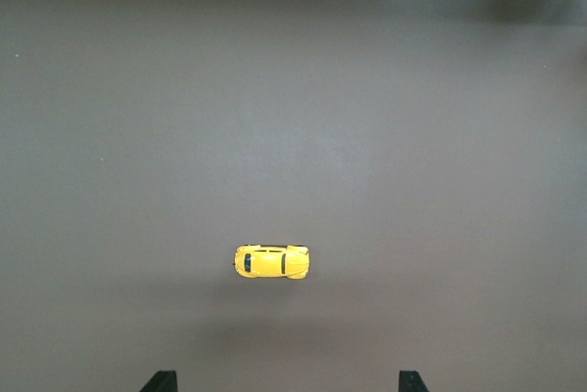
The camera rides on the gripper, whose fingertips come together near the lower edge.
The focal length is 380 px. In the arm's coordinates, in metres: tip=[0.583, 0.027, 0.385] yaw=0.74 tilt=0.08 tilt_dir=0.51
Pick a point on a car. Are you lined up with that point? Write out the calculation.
Car: pixel (271, 262)
Spot straight below the gripper: (284, 253)
Gap right in the picture ≈ -0.019 m
Gap up in the picture ≈ -0.011 m
Picture right, in the arm's axes = (cos(yaw), sin(yaw)) = (cos(0.74), sin(0.74)) = (0.738, 0.674)
Picture up, in the arm's axes = (-sin(yaw), cos(yaw)) = (-0.674, 0.738)
Move = gap right * picture right + gap up * picture up = -0.019 * (0.738, 0.674) + (-0.011) * (-0.674, 0.738) = (-0.007, -0.021) m
Target = tip + move = (0.583, 0.027) + (-0.007, -0.021) = (0.576, 0.006) m
Distance to move = sqrt((-0.007)^2 + (-0.021)^2) = 0.022 m
Lined up (within 0.02 m)? 0.022 >= 0.02, so no
